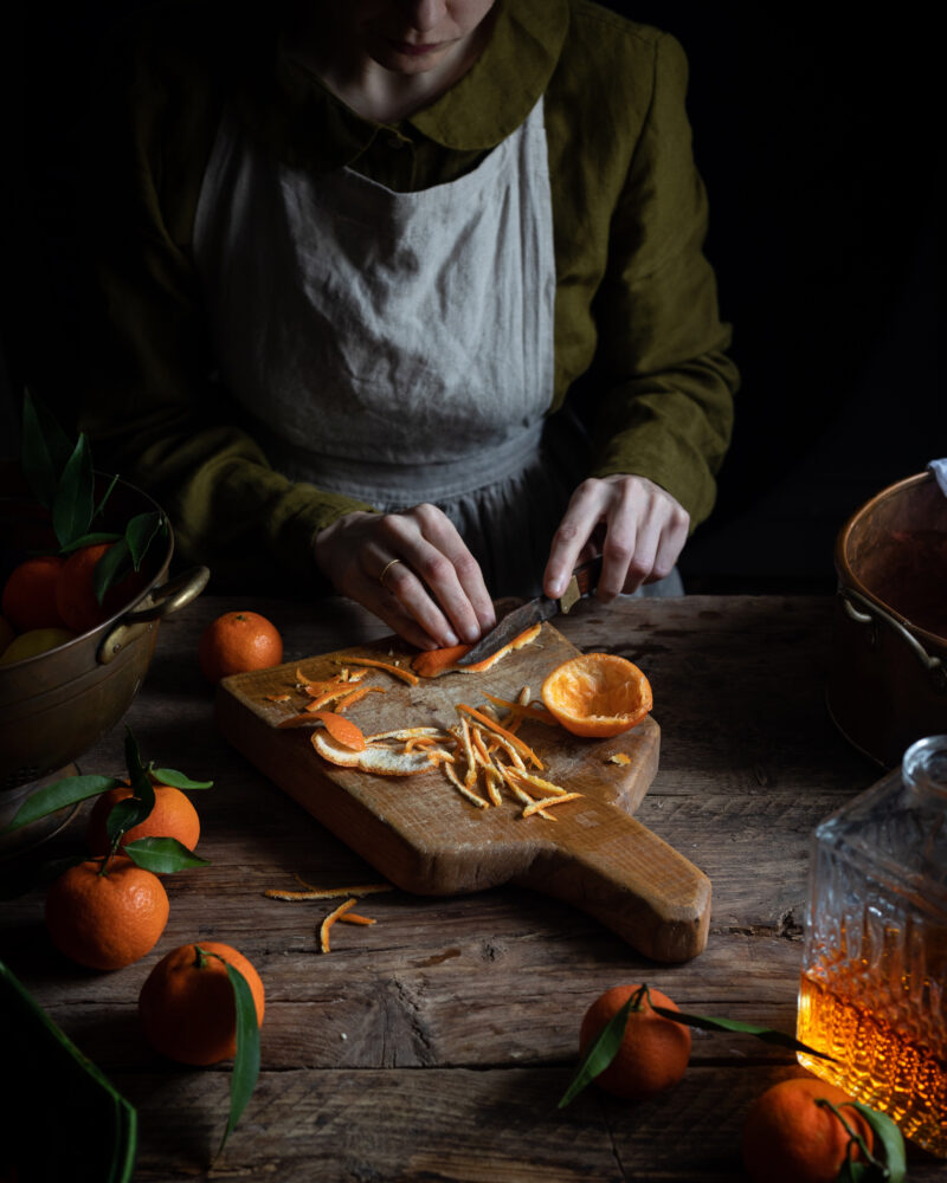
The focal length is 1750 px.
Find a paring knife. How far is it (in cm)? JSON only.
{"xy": [535, 613], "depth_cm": 119.9}
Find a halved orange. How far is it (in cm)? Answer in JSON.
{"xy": [598, 695], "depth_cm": 113.0}
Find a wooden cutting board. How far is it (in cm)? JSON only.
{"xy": [469, 833], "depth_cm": 100.1}
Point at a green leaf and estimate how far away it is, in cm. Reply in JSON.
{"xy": [243, 1051], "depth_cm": 85.2}
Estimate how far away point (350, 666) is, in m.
1.16
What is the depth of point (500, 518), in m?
1.51
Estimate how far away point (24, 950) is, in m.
0.96
